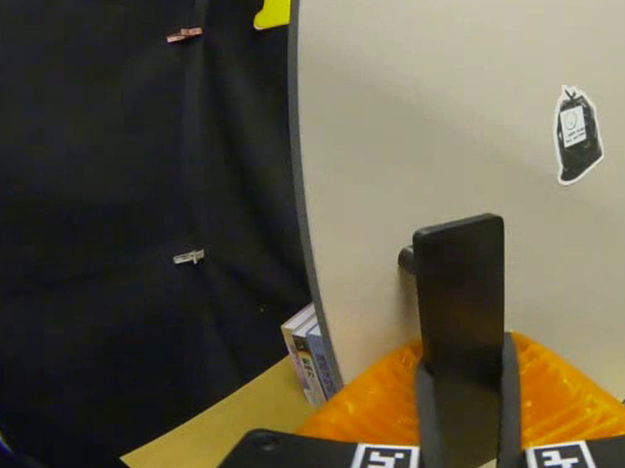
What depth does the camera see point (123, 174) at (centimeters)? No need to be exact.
90 cm
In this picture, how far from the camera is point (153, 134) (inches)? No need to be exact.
37 in
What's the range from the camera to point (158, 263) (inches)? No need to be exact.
39 in
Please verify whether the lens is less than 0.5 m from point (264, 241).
No
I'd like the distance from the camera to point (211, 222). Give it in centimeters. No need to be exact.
106 cm
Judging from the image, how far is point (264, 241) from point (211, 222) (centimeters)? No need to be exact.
15 cm
